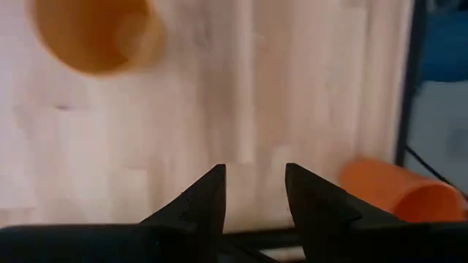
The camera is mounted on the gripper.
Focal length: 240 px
How far is the orange cup seen at (417, 197) beyond where the jaws currently end, along the gripper axis? -> Approximately 5 inches
What lateral offset do the fingertips have to make up to be aligned with the orange cup seen at (417, 197)? -> 7 inches right
Would you say the end effector should go up or down, in its camera view, to point directly at the orange cup seen at (417, 197)? -> Down
